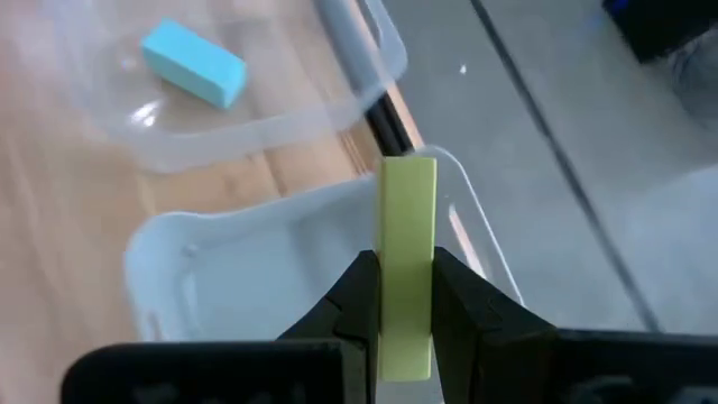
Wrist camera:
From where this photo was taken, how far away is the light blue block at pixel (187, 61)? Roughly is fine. roughly 250 mm
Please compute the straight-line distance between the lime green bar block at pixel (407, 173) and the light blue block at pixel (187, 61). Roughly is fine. roughly 223 mm
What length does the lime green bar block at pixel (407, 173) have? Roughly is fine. roughly 61 mm
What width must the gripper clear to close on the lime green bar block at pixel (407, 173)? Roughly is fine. roughly 13 mm
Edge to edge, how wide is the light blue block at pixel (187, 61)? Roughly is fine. roughly 38 mm
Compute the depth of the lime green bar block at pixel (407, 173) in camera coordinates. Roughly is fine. roughly 97 mm
